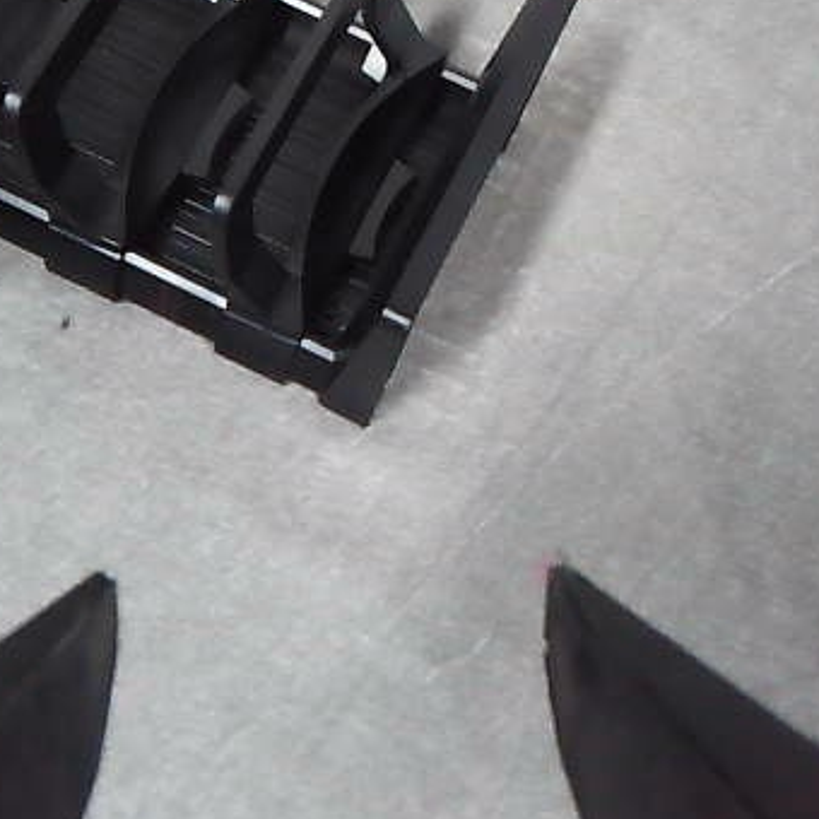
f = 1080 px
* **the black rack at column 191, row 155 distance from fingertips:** 23 centimetres
